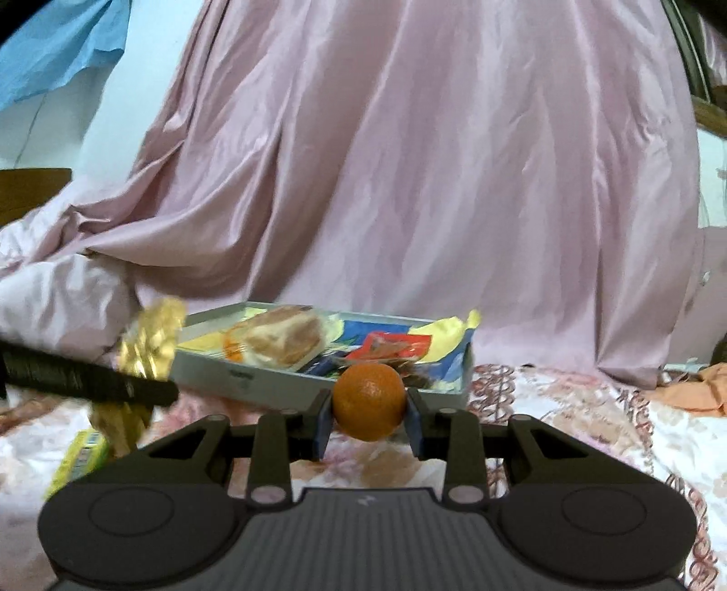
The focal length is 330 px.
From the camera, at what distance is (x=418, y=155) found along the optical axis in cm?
49.2

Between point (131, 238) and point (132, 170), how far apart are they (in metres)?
0.204

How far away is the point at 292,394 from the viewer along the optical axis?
232 mm

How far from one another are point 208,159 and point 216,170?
0.040 meters

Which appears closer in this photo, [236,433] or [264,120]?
[236,433]

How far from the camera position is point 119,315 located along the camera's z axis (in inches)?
16.84

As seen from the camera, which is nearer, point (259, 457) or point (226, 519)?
point (226, 519)

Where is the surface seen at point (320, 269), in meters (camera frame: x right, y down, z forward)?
(-0.084, -0.080, 0.586)

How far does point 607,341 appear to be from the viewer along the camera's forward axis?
1.504 feet

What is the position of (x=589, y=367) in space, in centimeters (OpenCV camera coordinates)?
(37.1, 8.8, 47.2)

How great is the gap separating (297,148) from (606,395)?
0.520 meters

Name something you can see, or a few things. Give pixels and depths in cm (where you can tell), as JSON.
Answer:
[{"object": "green-yellow box", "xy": [77, 459]}, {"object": "orange", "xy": [369, 400], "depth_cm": 12.4}, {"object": "wrapped bun", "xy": [282, 339], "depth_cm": 26.8}, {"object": "pink satin curtain", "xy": [409, 159], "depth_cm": 50.7}, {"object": "grey tray", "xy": [255, 378], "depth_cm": 23.8}]

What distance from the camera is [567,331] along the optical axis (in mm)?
510

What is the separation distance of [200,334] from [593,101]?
77.8 cm

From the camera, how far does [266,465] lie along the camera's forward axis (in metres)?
0.066

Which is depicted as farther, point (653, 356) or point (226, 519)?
point (653, 356)

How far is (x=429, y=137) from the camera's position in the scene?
0.471 m

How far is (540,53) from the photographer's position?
36.6cm
